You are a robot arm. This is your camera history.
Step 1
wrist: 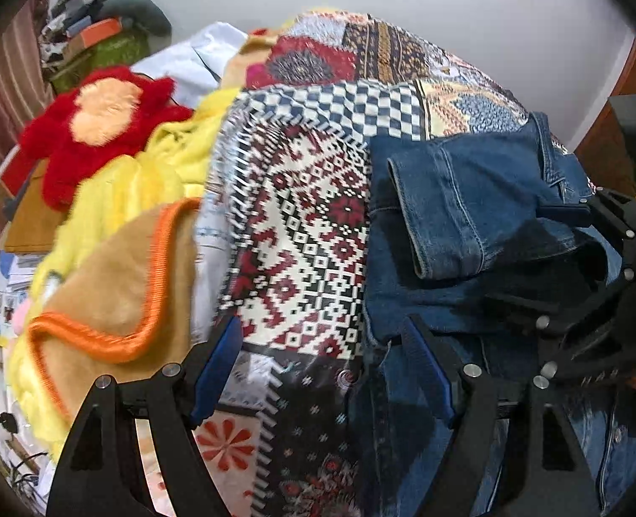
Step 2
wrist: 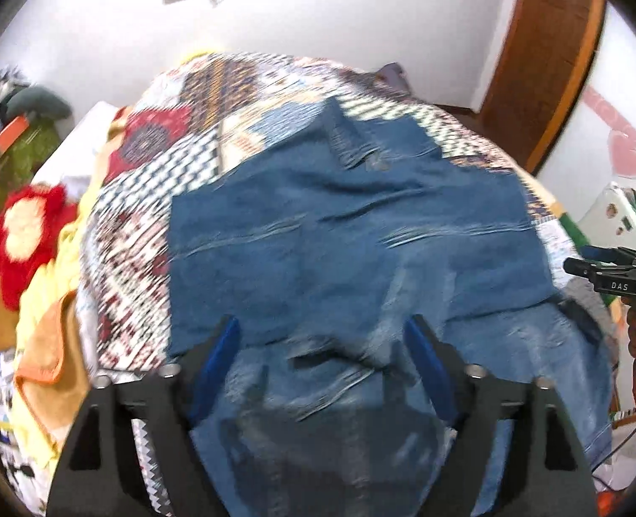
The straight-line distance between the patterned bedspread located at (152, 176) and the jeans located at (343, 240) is 12 inches.
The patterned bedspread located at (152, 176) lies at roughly 12 inches from the camera.
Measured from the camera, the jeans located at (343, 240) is 10 inches away.
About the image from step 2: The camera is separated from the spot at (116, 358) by 8 inches.
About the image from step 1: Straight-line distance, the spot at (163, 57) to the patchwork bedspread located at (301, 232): 27 inches.
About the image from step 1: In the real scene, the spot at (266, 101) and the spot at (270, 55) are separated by 9 inches, point to point.
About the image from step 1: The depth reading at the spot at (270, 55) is 14 inches.
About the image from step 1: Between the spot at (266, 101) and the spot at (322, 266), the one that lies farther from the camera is the spot at (266, 101).
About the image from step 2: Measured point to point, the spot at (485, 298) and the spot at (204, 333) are 10 inches apart.
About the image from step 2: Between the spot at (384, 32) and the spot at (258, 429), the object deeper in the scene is the spot at (384, 32).
